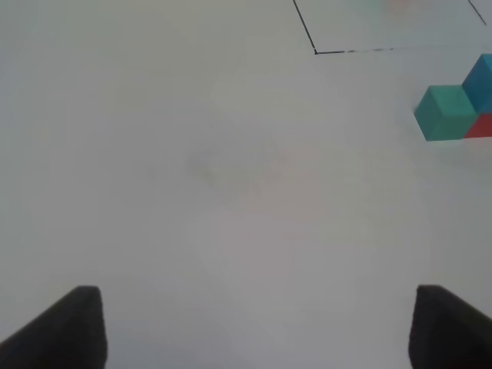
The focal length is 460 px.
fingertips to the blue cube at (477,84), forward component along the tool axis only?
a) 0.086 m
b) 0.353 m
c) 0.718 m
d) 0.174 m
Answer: b
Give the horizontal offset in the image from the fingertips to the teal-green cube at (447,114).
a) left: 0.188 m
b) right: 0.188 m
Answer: b
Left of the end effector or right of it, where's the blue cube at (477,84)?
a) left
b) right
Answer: b
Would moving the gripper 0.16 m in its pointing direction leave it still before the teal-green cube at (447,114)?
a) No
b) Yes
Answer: b
